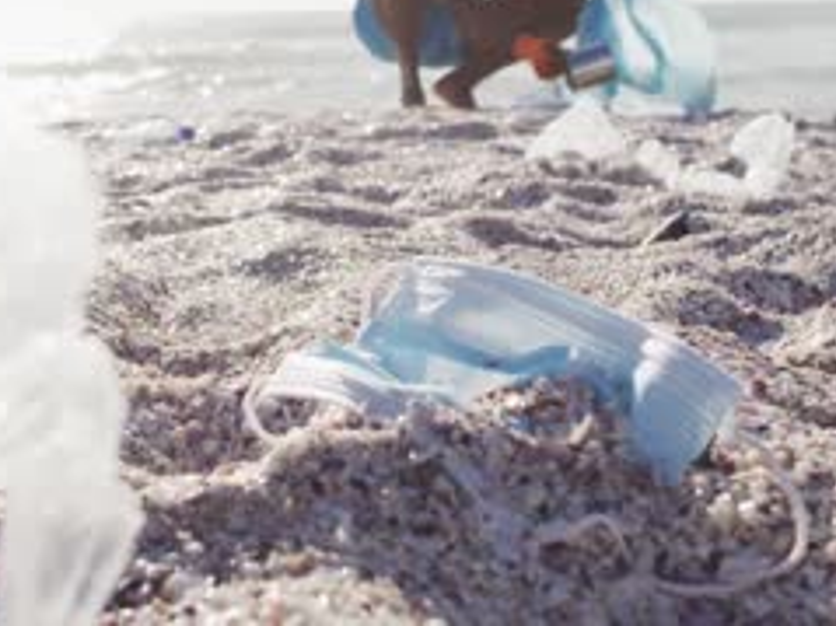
the depth at the blue surgical face mask at (515, 347)? [m]
The camera is 0.850 metres from the blue surgical face mask at (515, 347).

The blue surgical face mask at (515, 347) — real length? [m]
I make the blue surgical face mask at (515, 347) about 0.160 metres.

